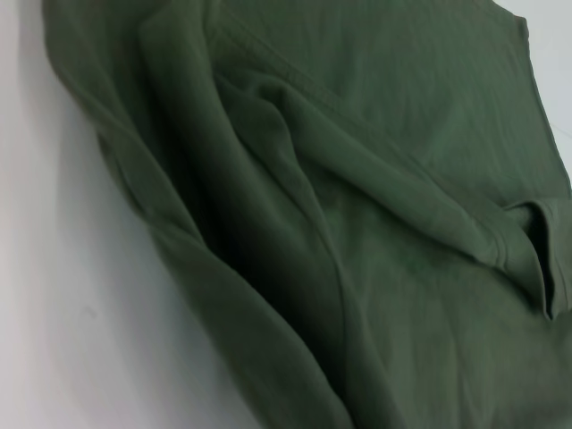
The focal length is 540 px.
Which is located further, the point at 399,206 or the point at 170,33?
the point at 399,206

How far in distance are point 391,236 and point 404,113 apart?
0.095 metres

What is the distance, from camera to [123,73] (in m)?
0.224

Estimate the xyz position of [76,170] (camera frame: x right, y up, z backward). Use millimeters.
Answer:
(-73, 17, -198)

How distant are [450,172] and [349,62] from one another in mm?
107

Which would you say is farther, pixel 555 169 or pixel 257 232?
pixel 555 169

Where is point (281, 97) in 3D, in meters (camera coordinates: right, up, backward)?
(0.001, 0.060, -0.272)

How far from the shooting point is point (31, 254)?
17.9cm

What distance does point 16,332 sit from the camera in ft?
0.556

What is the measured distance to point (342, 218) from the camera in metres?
0.290

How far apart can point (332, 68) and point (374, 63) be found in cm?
4.6

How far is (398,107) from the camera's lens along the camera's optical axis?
0.359 meters

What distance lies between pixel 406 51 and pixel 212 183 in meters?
0.223

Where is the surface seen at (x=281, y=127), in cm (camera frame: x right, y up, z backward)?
(0.1, 4.3, -26.1)

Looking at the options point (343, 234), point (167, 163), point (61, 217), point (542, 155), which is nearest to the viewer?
point (61, 217)

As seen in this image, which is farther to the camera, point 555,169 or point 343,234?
point 555,169

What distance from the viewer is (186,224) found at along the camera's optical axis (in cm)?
21.2

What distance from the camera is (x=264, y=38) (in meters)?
0.288

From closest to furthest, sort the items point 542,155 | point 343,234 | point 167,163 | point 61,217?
point 61,217
point 167,163
point 343,234
point 542,155

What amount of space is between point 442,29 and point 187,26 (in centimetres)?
26.9

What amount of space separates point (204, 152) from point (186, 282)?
0.056 m

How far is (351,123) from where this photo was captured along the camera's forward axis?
1.032ft

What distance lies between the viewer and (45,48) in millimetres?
204
